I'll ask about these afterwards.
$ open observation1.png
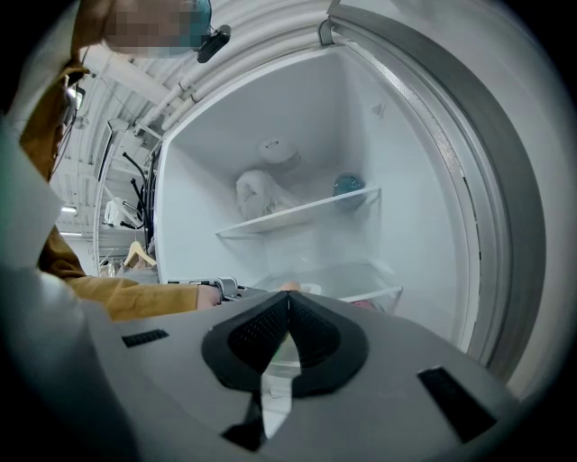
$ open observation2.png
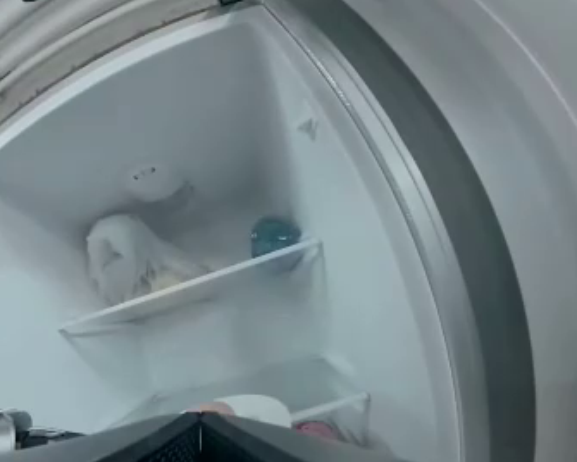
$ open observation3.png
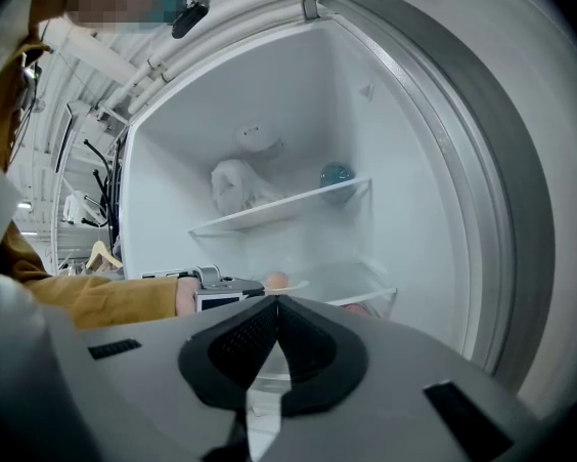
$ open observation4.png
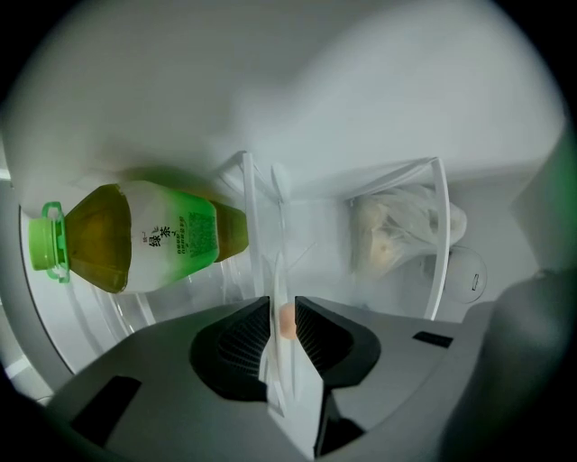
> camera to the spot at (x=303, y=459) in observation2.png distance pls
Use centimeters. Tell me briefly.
Looks like 6.1 cm.
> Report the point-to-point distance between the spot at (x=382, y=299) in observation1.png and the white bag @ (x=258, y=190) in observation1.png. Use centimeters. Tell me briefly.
Somewhere around 49.4 cm.
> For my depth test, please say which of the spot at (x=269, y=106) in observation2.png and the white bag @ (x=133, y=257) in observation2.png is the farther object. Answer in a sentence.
I'd go with the white bag @ (x=133, y=257) in observation2.png.
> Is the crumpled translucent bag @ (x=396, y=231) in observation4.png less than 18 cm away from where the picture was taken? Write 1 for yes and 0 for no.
0
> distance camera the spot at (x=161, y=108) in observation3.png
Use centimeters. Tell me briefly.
About 19.3 cm.
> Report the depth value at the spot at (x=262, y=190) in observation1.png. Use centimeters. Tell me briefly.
About 42.1 cm from the camera.
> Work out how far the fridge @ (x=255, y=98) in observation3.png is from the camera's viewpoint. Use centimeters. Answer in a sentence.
I'd say 24.9 cm.
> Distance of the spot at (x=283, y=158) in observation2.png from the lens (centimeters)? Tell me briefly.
38.2 cm from the camera.
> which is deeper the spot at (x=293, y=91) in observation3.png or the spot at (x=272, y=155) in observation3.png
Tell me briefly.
Probably the spot at (x=272, y=155) in observation3.png.
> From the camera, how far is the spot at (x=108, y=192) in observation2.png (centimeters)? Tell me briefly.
About 37.9 cm from the camera.
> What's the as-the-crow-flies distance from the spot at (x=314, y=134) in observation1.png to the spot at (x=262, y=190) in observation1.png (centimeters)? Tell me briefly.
22.5 cm
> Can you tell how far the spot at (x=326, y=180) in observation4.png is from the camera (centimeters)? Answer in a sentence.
The spot at (x=326, y=180) in observation4.png sits about 20.0 cm away.
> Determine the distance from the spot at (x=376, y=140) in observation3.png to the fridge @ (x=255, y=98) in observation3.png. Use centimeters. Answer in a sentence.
They're about 24.2 cm apart.
